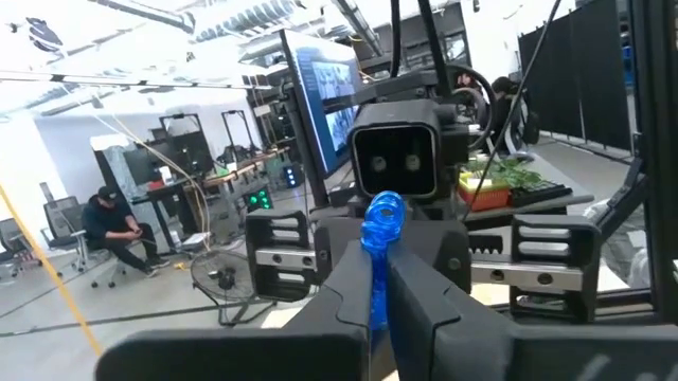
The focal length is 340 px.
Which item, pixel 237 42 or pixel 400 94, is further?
pixel 237 42

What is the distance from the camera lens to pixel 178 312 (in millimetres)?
2892

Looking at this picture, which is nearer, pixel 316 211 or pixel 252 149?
pixel 316 211

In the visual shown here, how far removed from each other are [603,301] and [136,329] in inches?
127.05

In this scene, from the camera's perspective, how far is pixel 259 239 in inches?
8.48

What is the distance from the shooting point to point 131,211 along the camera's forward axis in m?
4.238

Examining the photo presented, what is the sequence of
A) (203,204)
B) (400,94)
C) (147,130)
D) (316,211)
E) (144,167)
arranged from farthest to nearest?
(147,130), (203,204), (144,167), (316,211), (400,94)

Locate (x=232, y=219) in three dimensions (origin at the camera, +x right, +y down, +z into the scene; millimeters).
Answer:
(-1552, 362, 4880)

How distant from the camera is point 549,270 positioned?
0.159 meters

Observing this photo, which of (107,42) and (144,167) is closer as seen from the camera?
(144,167)

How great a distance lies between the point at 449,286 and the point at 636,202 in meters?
0.567

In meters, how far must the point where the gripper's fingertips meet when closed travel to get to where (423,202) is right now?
0.088

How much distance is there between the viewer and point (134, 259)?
4159 mm

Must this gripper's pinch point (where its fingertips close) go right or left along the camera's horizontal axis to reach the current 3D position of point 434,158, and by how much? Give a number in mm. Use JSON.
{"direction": "right", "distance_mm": 38}

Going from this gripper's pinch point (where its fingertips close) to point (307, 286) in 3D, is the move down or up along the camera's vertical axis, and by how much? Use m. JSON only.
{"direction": "down", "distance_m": 0.039}

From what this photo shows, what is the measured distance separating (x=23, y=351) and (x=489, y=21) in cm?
665.9

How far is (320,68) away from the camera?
3.639ft

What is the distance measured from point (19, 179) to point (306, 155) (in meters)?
5.416

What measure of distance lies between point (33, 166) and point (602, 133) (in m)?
7.308

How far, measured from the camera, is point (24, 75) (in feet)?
13.433

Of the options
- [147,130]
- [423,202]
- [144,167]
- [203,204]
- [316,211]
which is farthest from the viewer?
[147,130]

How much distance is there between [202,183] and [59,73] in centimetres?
234.9

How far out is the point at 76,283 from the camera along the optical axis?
437.1 cm

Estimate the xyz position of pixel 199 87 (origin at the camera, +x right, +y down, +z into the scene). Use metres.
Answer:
(-2.160, -1.628, 5.198)

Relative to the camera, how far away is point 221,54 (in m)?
5.280

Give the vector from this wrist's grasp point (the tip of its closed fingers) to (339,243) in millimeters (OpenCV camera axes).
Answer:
(-11, 6, 62)

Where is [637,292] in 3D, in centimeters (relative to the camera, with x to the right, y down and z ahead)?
(48.5, 16.2, 55.7)
